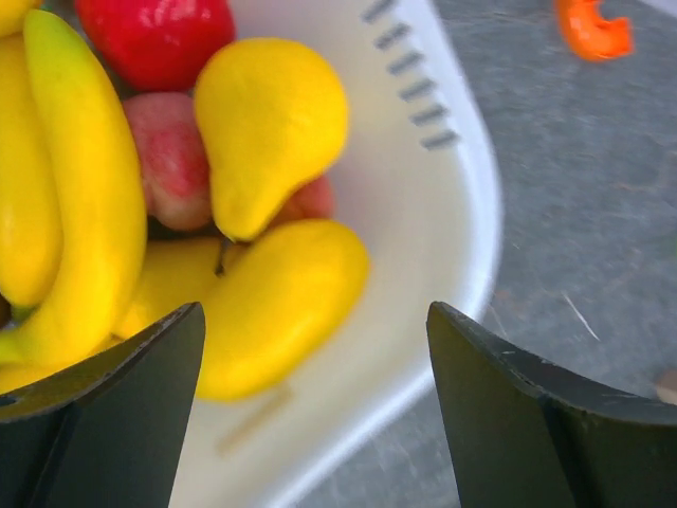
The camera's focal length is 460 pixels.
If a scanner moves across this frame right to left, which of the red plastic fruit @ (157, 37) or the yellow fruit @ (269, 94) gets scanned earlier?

the yellow fruit

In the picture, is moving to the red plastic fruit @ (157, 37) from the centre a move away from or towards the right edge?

away from

